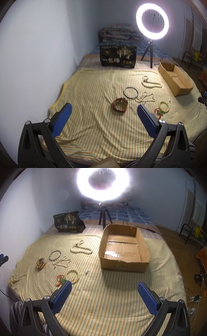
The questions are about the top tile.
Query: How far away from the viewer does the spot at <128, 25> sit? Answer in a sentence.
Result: The z-distance from the camera to the spot at <128, 25> is 98 cm.
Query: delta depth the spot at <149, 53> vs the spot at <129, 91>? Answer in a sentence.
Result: From the camera, the spot at <149, 53> is more distant than the spot at <129, 91> by 44 cm.
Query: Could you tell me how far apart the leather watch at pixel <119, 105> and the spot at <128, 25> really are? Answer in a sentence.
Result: The spot at <128, 25> lies at a distance from the leather watch at pixel <119, 105> of about 123 cm.
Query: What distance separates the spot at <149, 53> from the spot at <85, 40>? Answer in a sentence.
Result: distance from the spot at <149, 53> to the spot at <85, 40> is roughly 74 cm
